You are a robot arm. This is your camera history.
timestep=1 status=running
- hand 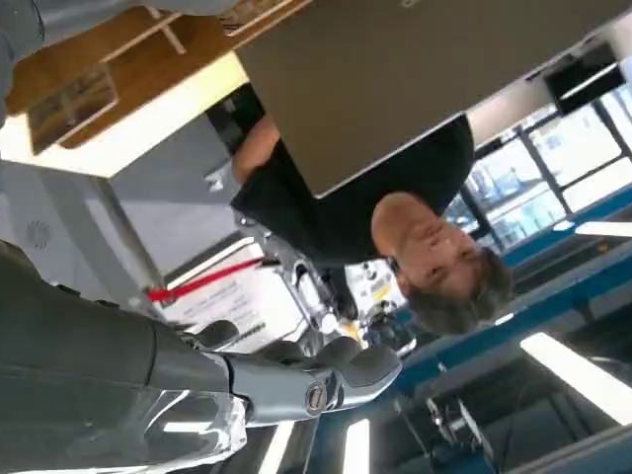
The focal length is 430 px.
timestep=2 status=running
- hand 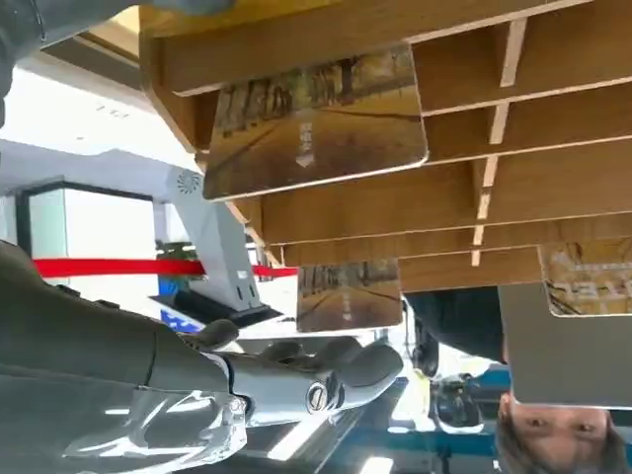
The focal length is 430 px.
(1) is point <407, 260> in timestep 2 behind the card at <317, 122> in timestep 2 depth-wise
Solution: Yep
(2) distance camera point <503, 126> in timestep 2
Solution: Approx. 0.146 m
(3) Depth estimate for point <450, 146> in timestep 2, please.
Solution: Approx. 0.159 m
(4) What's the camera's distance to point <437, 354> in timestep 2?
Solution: Approx. 3.101 m
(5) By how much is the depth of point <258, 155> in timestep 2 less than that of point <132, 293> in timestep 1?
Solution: 1.798 m
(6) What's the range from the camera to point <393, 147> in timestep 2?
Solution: Approx. 0.101 m
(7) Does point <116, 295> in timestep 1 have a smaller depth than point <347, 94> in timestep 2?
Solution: Nope
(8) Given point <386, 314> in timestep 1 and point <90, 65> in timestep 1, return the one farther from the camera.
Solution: Point <386, 314> in timestep 1
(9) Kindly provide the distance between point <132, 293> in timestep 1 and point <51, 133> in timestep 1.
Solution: Approx. 1.849 m
